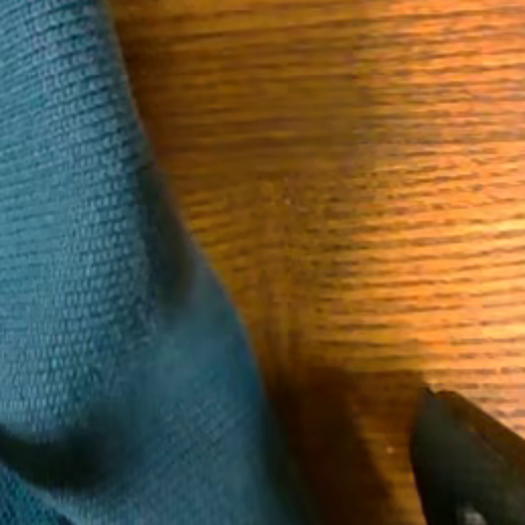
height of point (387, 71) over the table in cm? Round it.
about 0 cm
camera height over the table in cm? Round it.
about 10 cm
